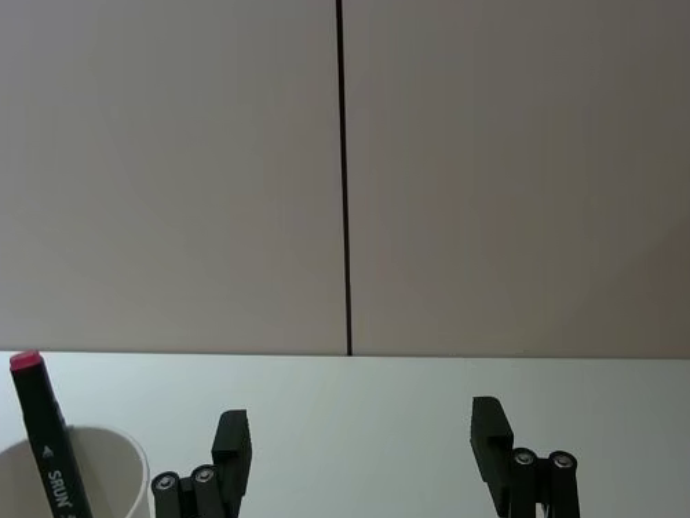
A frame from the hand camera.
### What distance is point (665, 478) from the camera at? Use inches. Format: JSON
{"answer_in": 14.7}

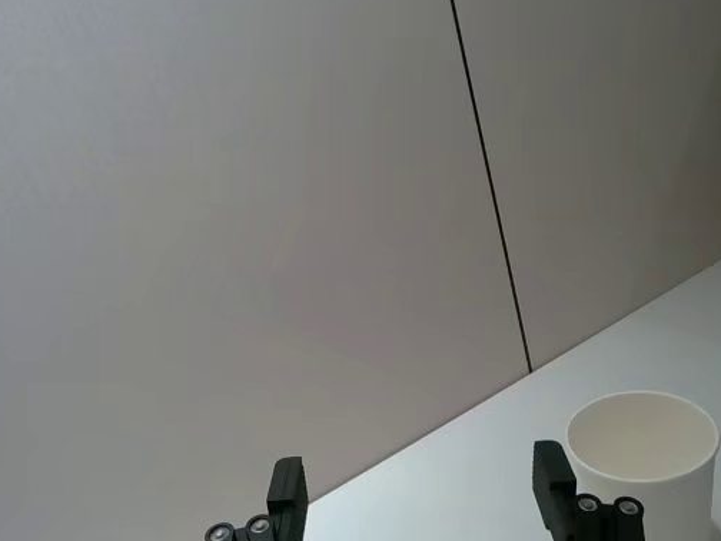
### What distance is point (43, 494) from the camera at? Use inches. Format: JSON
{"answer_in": 16.8}

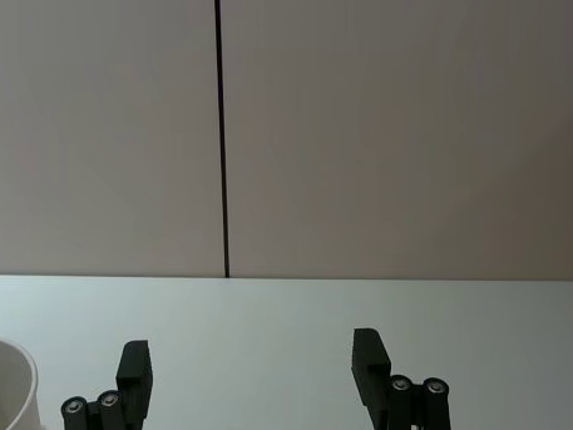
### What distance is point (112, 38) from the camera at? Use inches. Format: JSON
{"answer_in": 14.7}

